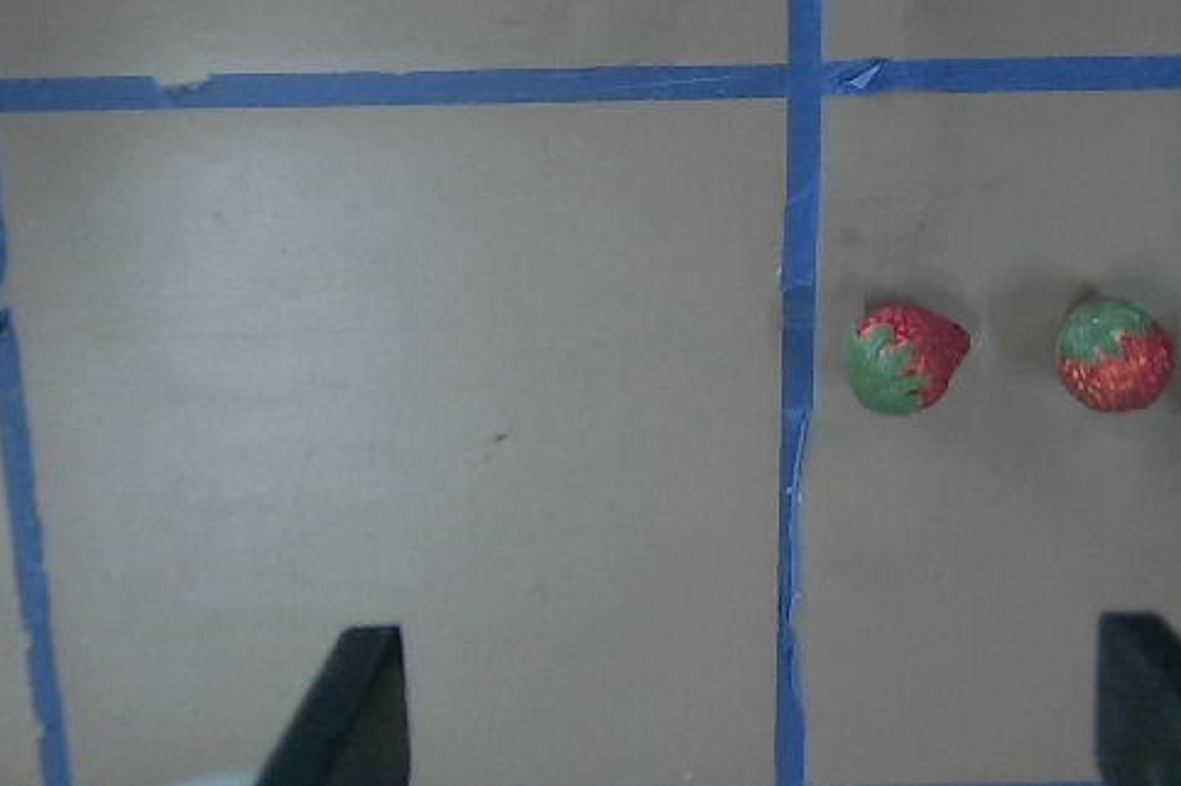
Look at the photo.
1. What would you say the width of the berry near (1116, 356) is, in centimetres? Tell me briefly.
About 3.2 centimetres.
